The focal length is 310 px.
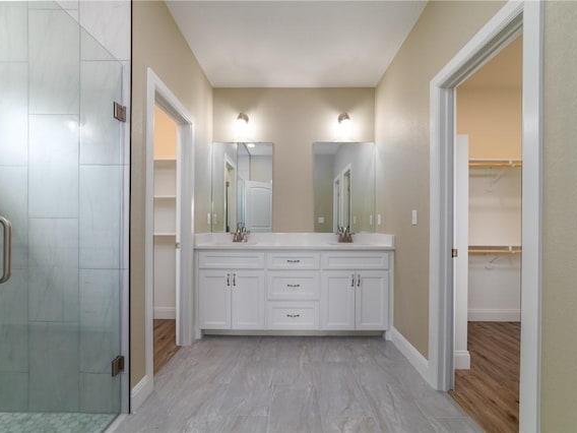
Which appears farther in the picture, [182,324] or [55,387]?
[182,324]

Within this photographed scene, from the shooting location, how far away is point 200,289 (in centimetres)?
300

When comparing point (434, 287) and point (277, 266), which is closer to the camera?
point (434, 287)

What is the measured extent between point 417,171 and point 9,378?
272 cm

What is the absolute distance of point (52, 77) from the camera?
4.94ft

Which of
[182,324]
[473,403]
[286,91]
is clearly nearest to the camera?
[473,403]

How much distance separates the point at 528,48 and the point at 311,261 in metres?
2.23

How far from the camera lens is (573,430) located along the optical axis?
1.05 m

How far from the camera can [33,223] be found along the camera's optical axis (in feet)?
4.83

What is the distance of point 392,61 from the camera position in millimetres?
3000

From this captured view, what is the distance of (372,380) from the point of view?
2184 millimetres

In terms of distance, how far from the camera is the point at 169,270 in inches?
145

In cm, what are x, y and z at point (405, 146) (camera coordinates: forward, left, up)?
(266, -100, 60)

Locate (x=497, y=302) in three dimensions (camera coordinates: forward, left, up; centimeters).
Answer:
(355, -238, -98)

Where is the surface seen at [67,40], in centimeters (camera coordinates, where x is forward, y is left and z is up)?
(155, 110, 88)

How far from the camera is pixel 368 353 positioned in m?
2.68

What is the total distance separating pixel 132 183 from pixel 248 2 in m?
1.55

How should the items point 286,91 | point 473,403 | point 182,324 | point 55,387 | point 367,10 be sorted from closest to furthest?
point 55,387
point 473,403
point 367,10
point 182,324
point 286,91

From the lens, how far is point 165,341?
293 centimetres

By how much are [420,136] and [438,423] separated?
187cm

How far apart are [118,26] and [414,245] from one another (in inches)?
97.1

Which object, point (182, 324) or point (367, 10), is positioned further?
point (182, 324)

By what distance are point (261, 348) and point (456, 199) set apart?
6.71 ft
